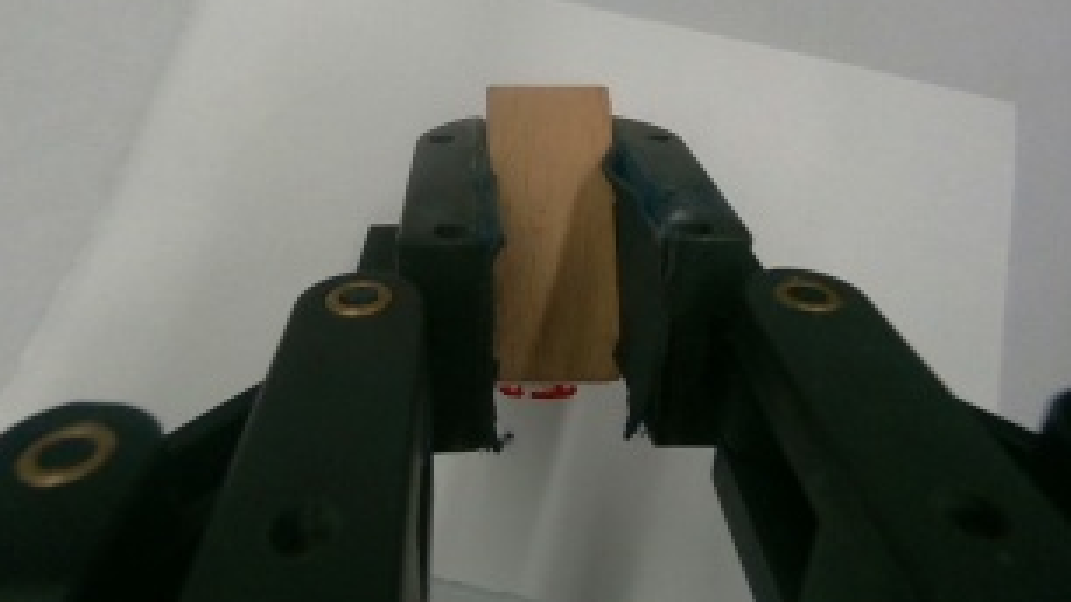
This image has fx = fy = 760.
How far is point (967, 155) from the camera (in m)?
0.13
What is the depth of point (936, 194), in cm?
13.0
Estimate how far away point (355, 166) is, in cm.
13.2
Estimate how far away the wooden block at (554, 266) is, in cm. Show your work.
Real span: about 3.9 cm
Endpoints: (548, 90), (559, 380)
Apparent span = sqrt((559 - 548)^2 + (380 - 90)^2) = 290 px
Depth = focal length * real span / apparent span = 760 * 3.9 / 290 = 10.2 cm
